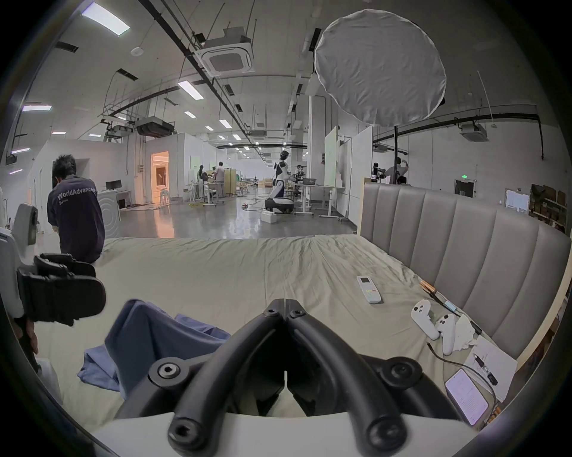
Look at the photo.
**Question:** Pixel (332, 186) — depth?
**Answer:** Approx. 3.65 meters.

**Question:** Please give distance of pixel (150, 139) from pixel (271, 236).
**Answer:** Approx. 7.69 meters.

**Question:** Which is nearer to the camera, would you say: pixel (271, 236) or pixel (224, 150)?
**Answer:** Pixel (271, 236).

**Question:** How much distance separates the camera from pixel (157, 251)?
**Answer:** Approx. 0.74 meters.

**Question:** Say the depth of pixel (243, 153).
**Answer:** Approx. 6.73 meters.

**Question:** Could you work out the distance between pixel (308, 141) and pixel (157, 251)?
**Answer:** Approx. 5.88 meters.

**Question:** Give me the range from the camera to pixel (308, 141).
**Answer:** Approx. 5.45 meters.

